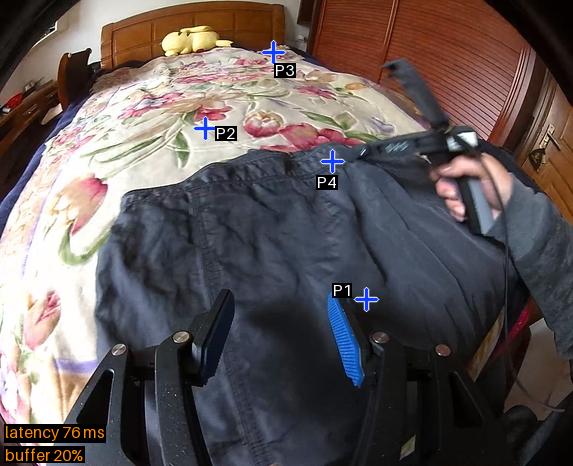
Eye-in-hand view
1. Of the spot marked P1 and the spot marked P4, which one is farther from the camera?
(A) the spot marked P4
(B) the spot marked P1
A
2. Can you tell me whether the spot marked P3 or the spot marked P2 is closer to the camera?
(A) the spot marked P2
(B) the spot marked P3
A
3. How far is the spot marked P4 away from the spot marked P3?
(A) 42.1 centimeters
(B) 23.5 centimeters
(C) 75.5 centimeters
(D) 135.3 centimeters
D
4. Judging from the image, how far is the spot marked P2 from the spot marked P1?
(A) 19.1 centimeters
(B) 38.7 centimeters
B
